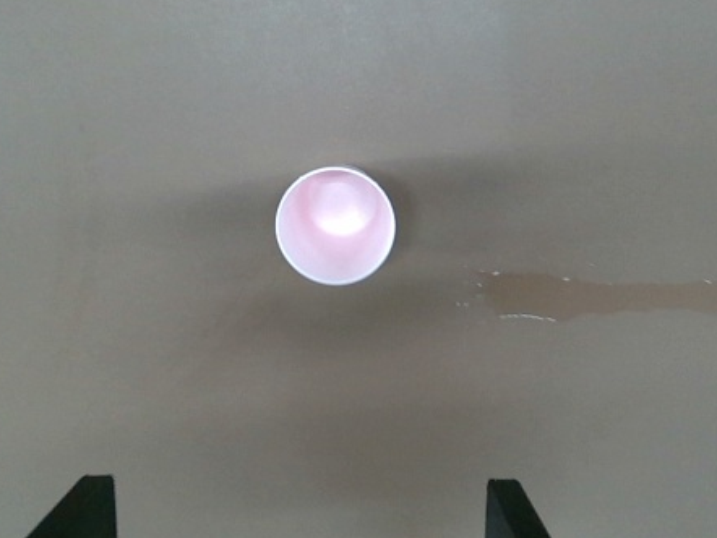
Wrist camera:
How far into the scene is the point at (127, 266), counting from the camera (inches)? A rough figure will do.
19
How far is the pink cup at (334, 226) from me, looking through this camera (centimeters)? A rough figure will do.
47
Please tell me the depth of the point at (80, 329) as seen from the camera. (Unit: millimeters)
505
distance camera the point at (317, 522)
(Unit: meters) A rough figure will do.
0.56
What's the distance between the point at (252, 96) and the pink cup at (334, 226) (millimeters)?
111
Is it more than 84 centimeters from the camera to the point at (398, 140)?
No.
